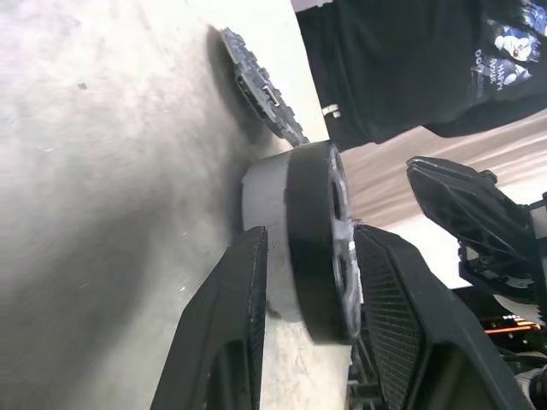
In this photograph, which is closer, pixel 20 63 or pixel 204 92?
pixel 20 63

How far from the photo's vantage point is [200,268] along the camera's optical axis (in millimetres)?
115

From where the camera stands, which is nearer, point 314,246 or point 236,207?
point 314,246

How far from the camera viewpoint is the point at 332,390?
0.752ft

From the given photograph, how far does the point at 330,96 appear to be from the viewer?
0.83 m

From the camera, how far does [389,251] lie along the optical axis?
0.246 ft

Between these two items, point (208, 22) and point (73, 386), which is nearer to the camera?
point (73, 386)

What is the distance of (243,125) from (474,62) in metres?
0.76

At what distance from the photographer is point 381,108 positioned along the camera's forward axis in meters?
0.82

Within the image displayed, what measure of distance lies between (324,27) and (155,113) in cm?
78.8

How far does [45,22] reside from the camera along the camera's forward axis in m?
0.08

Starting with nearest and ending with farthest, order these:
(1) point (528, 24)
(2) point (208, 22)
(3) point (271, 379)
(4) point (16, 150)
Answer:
(4) point (16, 150), (3) point (271, 379), (2) point (208, 22), (1) point (528, 24)

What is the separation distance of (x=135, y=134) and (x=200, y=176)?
3.3cm

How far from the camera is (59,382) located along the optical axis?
65mm

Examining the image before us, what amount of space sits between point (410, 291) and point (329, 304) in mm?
49

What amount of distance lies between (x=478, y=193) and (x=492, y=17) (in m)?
0.74

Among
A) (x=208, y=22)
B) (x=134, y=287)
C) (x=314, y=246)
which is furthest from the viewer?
(x=208, y=22)

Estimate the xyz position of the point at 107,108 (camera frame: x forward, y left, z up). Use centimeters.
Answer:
(9.1, 4.5, 2.8)

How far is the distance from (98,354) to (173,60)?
0.11m

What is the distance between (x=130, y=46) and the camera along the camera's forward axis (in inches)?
4.18

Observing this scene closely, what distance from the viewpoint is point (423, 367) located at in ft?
0.19

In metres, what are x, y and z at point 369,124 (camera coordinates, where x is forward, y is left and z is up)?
(0.852, -0.240, 0.217)

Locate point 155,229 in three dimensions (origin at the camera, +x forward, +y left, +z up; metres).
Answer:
(0.098, 0.035, -0.006)
